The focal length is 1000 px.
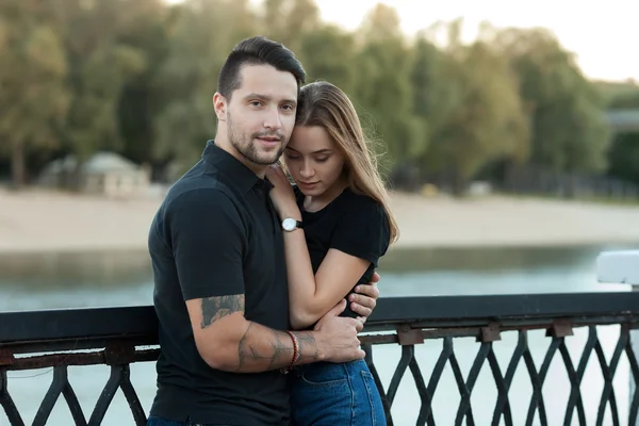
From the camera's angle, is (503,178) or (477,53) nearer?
(477,53)

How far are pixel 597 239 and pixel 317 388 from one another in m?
49.8

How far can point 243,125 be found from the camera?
246 centimetres

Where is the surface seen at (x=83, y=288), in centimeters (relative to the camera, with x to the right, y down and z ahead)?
(-551, 175, 2328)

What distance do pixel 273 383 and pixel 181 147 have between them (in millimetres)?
42510

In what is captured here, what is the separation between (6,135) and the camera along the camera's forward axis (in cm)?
4322

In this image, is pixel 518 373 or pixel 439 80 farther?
pixel 439 80

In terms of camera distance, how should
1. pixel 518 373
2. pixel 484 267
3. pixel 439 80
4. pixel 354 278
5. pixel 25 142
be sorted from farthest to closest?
pixel 439 80 > pixel 25 142 > pixel 484 267 > pixel 518 373 > pixel 354 278

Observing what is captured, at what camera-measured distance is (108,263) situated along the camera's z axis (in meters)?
30.5

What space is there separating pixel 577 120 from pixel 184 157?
32441mm

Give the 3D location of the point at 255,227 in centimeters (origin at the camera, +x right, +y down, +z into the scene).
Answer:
(-16, 3, 241)

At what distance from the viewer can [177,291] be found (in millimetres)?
2373

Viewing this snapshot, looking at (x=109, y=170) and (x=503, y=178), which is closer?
(x=109, y=170)

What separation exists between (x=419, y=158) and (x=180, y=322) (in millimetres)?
57237

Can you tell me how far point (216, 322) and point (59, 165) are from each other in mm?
48319

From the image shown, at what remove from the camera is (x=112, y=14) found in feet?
157

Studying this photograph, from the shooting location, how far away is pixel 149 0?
50.8m

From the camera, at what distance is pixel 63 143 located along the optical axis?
45.3 meters

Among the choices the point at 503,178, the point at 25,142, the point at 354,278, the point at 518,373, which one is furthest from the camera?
the point at 503,178

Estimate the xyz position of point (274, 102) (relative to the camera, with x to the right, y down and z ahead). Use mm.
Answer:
(-112, -273, 2469)

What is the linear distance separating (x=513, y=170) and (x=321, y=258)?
226 ft

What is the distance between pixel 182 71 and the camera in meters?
45.9

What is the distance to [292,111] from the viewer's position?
98.6 inches
